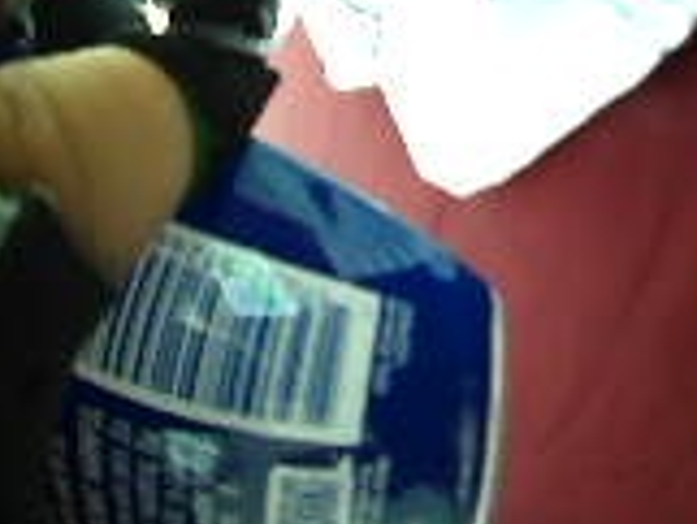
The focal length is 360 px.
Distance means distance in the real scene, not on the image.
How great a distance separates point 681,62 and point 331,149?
0.706ft

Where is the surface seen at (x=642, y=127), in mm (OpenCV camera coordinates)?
(80, -34, 68)

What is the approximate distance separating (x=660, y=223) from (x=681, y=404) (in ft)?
0.198

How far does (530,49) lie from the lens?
0.090 metres

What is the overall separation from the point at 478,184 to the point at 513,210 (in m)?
0.016

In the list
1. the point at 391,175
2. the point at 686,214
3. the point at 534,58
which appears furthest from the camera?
the point at 391,175

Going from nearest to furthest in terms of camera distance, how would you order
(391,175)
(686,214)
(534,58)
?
(686,214)
(534,58)
(391,175)

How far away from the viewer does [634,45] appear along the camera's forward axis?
0.057 meters

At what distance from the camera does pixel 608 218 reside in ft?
0.278

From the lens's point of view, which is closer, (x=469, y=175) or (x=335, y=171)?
(x=469, y=175)

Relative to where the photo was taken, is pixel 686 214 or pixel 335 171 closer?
pixel 686 214

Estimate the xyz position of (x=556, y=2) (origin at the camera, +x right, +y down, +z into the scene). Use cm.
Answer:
(6.1, -8.1, 7.6)

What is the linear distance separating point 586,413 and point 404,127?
135mm

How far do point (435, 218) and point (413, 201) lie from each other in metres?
0.018

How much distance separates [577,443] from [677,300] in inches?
2.82

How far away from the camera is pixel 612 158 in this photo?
0.259 feet

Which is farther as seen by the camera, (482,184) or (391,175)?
(391,175)

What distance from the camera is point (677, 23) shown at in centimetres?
4.2

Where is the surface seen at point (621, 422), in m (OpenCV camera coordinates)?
(0.086, 0.062, 0.091)

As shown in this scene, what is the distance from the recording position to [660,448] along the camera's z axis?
0.256 feet

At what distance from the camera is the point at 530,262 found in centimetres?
11.4

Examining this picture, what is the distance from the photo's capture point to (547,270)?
108 mm

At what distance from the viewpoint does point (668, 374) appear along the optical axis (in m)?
0.074
